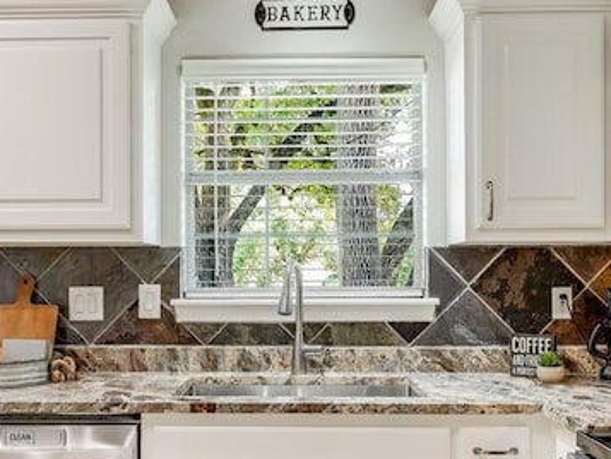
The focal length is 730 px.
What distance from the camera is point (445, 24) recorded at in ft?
8.36

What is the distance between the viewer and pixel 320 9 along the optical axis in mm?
2670

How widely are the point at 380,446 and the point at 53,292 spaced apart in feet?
4.32

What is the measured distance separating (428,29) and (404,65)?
157 mm

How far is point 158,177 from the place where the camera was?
257 centimetres

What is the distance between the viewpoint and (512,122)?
2.33m

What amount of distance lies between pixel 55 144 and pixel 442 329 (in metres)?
1.44

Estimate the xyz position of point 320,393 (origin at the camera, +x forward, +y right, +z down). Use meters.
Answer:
(2.43, 0.05, 0.55)

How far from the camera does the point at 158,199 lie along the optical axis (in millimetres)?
2560

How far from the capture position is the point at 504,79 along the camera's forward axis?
7.66ft

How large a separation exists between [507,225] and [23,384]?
1576 mm

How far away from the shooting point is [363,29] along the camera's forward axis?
2682 millimetres

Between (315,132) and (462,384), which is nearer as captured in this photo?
(462,384)

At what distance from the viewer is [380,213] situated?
2.67 meters

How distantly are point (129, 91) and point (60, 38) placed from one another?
0.88 feet

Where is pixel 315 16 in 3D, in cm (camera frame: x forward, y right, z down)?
(267, 4, -75)

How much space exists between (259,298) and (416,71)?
98cm

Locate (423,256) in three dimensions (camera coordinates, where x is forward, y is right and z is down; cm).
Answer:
(264, 42, 10)

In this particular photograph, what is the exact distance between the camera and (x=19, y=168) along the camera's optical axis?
229 cm
